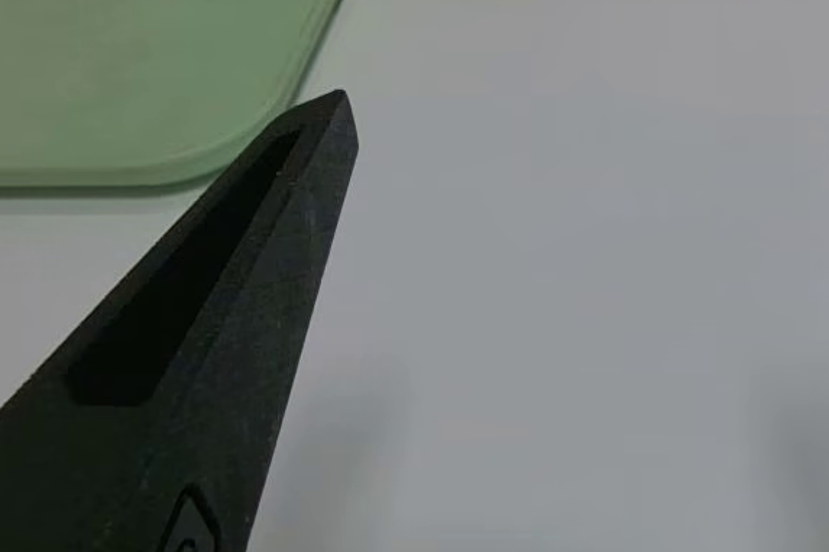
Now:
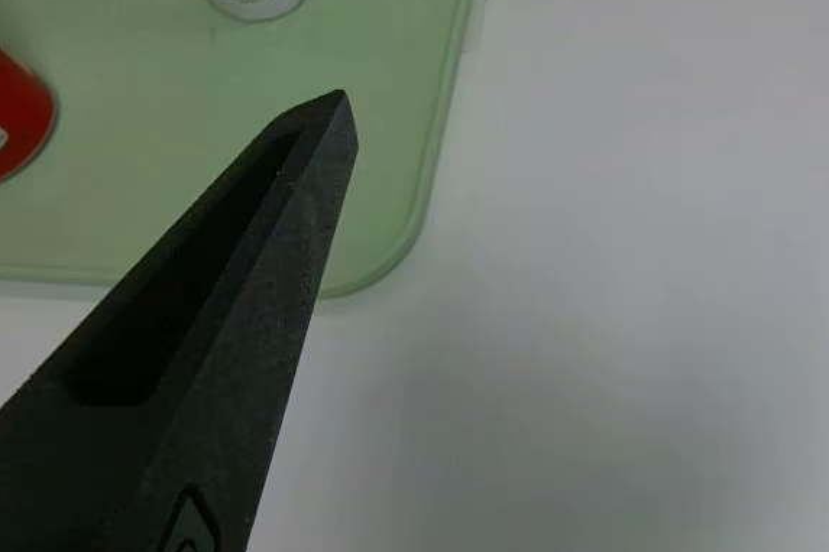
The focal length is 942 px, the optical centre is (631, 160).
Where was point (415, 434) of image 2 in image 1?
hidden
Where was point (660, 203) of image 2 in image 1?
[553, 106]
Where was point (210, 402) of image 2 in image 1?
on the gripper
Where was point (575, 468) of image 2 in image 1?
[441, 348]
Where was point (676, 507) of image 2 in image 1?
[567, 380]
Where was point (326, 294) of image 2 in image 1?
[153, 193]
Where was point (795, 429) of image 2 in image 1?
[712, 296]
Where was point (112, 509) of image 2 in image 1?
on the gripper
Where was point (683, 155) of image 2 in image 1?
[580, 67]
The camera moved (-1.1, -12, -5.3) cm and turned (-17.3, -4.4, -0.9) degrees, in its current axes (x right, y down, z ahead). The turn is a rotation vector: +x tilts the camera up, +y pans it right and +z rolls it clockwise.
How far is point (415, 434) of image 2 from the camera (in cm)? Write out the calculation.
In image 1: hidden, so can't triangulate
Depth by eye ≈ 29.6 cm
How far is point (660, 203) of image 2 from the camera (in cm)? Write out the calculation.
In image 1: (553, 106)
Lens distortion: small
With the camera's turn undone = (553, 106) rotated by (17.3, 4.4, 0.9) degrees = (627, -194)
Parallax in y = -194 - 203 = -397 px
Pixels from centre = -194 - 160 = -354 px
Depth = (focal length × move down - pixels from centre × move ahead) / parallax = (942 × (-12) - (-354) × (-5.3)) / (-397) = (-11304 - 1876.2) / (-397) = -13180.2 / (-397) = 33.2 cm
